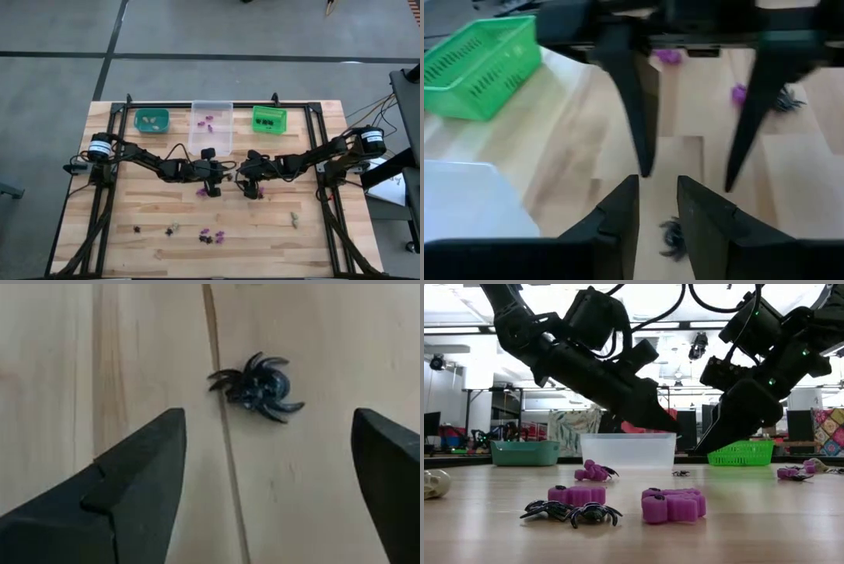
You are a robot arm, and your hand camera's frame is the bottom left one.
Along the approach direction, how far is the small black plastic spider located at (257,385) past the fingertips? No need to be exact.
Around 0.04 m
